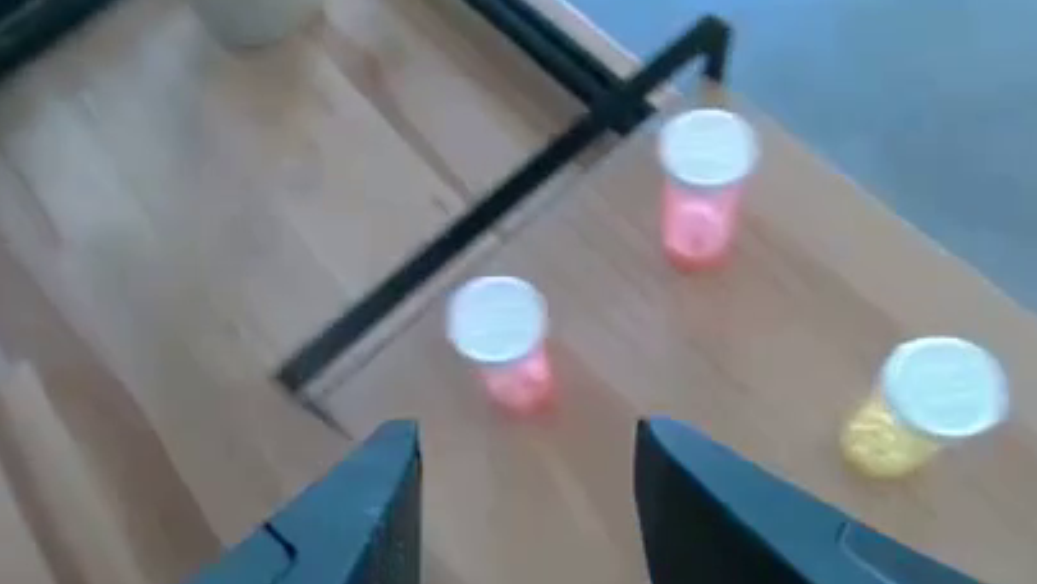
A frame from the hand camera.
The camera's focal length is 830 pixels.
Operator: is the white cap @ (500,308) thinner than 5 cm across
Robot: yes
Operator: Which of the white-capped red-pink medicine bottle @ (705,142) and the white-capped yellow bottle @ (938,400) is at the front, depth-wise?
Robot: white-capped yellow bottle
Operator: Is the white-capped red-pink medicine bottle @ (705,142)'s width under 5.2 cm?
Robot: yes
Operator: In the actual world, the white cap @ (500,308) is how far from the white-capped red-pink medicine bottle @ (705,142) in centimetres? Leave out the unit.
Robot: 7.9
